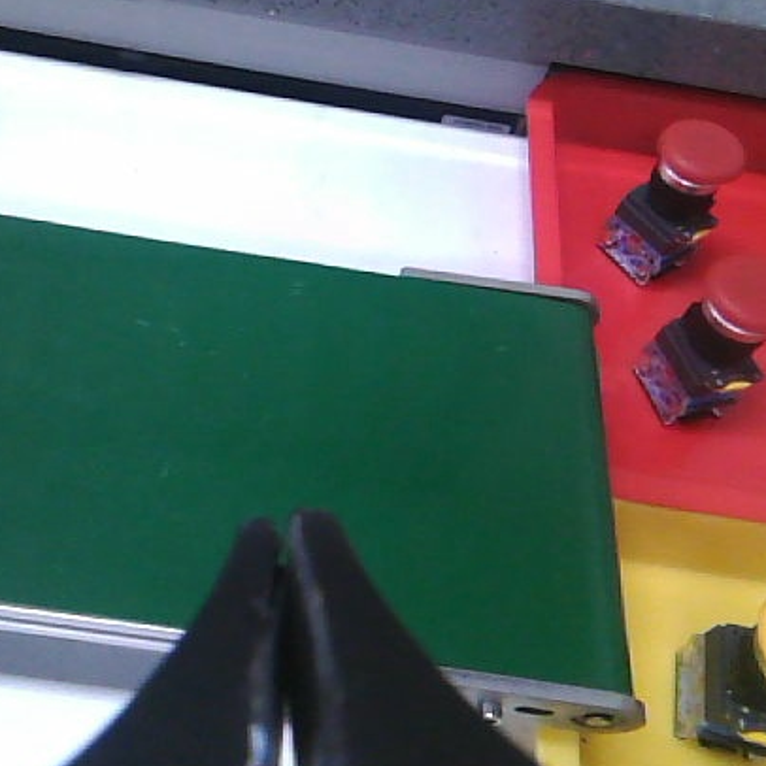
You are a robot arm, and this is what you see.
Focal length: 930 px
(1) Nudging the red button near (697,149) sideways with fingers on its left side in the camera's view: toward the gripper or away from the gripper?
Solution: Away from the gripper.
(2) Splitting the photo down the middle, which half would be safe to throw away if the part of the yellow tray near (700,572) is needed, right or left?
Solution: Left.
